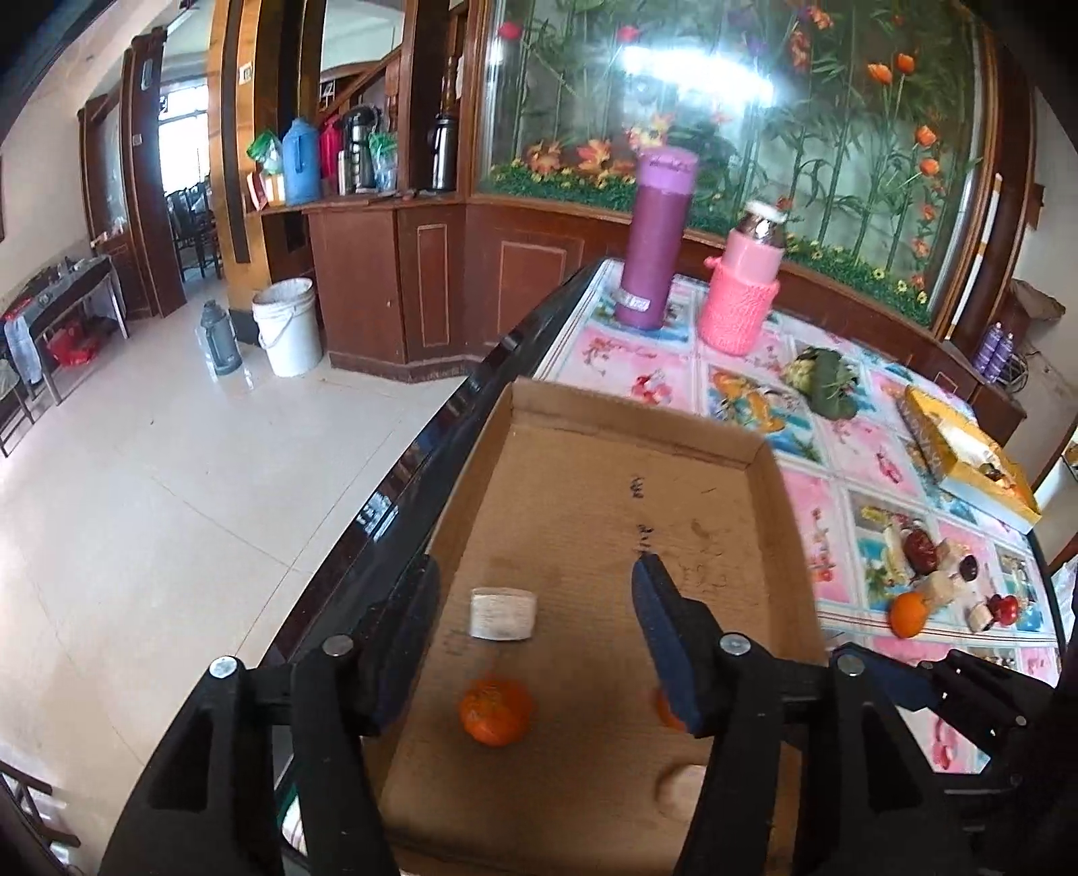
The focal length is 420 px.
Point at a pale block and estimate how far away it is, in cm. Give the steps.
Pixel: (504, 614)
Edge pixels: (469, 613), (536, 616)
Size in pixels = sqrt((536 - 469)^2 + (616 - 613)^2) = 67 px
True size ≈ 3.1 cm
Depth = focal length * true size / size in pixels = 420 * 3.1 / 67 = 19.4 cm
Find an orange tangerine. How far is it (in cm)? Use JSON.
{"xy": [496, 711], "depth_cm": 14.8}
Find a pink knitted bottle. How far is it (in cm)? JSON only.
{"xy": [742, 290], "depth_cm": 39.8}
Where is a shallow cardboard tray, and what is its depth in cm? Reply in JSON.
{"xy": [607, 499], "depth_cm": 27.2}
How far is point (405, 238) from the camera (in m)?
1.22
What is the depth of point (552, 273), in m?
1.30
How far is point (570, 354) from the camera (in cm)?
40.7
